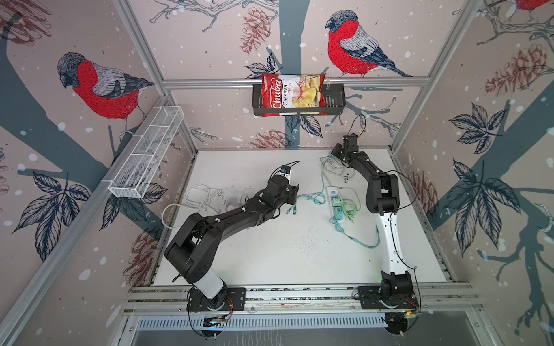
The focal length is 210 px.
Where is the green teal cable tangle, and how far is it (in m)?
(319, 195), 1.036 m
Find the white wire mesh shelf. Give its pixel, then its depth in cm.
(147, 149), 81.4 cm
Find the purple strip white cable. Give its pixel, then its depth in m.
(207, 199), 1.018 m
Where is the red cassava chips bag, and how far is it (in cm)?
(278, 90), 90.5 cm
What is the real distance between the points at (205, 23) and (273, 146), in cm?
68.7
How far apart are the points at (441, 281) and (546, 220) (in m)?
0.409
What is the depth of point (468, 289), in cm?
78.0
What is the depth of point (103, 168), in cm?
67.5
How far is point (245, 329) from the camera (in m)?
0.687
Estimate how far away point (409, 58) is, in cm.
91.6
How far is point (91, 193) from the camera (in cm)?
62.0
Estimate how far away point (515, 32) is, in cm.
61.1
